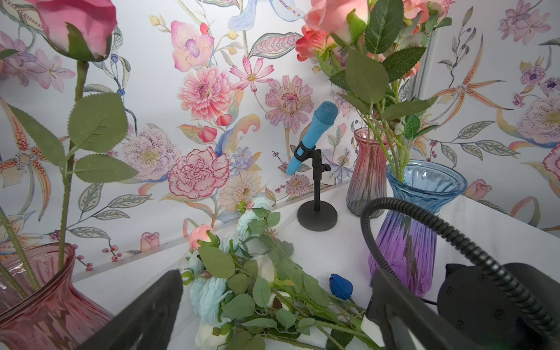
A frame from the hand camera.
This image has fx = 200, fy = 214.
**If someone meant to list the blue microphone and the vase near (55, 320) from right to left but mistakenly went left to right, which would they name first, the blue microphone or the vase?**
the vase

**Suppose you stand behind the camera facing the same way. Which shoulder, left or right, is the vase closer to?**
left

**Stretching a string straight from the camera to each, which of the vase or the blue microphone needs more string?**
the blue microphone

